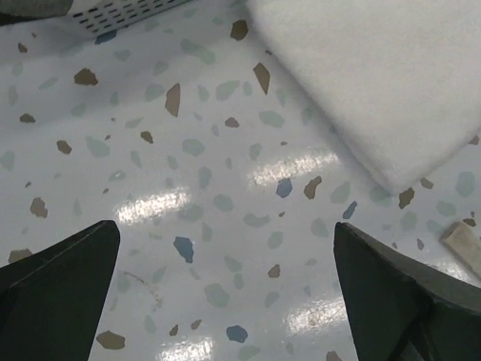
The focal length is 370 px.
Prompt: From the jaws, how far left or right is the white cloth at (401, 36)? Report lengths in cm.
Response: 12.6 cm right, roughly.

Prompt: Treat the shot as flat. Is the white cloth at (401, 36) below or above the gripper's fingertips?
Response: The white cloth at (401, 36) appears above the gripper's fingertips in the shot.

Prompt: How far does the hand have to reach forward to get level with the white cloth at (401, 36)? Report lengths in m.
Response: Close to 0.175 m.

